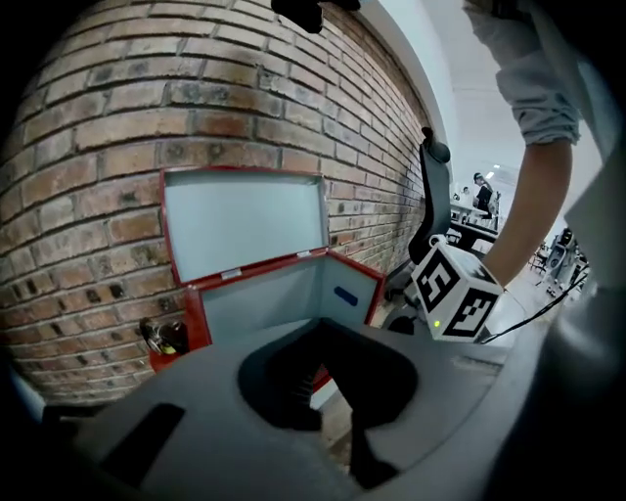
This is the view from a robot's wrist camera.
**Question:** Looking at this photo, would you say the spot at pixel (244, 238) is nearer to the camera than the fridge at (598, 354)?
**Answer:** Not in view.

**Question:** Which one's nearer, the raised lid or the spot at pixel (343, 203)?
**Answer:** raised lid

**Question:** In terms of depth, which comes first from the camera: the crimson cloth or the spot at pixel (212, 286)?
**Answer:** Not in frame.

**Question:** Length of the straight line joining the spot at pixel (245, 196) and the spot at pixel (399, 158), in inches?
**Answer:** 32.3

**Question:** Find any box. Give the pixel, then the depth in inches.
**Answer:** (196, 322), 5.6 in

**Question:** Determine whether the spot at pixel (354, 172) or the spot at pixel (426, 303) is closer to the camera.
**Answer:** spot at pixel (426, 303)

